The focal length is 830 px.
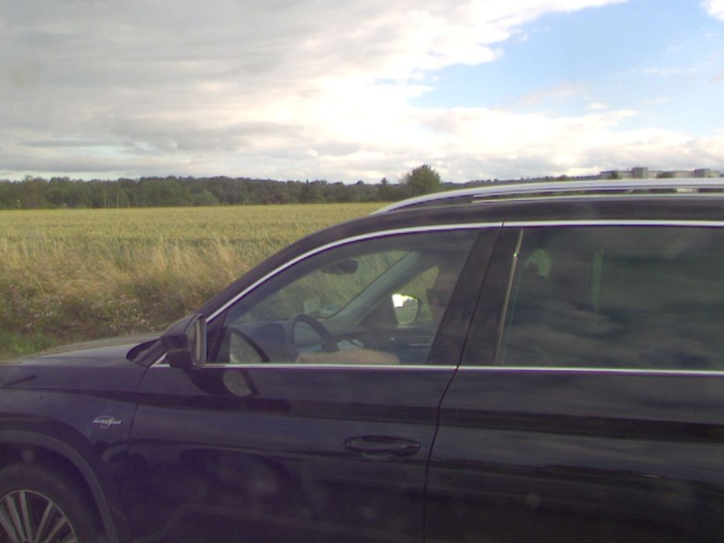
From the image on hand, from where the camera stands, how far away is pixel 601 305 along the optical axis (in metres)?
2.54

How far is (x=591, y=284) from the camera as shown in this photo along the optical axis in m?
2.48

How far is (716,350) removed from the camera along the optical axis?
7.85 ft

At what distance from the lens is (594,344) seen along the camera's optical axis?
2.39 m

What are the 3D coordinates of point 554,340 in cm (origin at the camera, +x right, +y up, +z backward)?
(51, -18, -239)

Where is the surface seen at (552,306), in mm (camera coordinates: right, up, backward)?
(522, -91, -2481)

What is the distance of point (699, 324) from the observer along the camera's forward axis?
2337mm

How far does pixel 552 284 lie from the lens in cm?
246

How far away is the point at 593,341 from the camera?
94.2 inches

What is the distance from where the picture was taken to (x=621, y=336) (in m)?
2.28

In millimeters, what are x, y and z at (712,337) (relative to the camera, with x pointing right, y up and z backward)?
(875, -158, -2311)

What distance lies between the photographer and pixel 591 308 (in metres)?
2.48
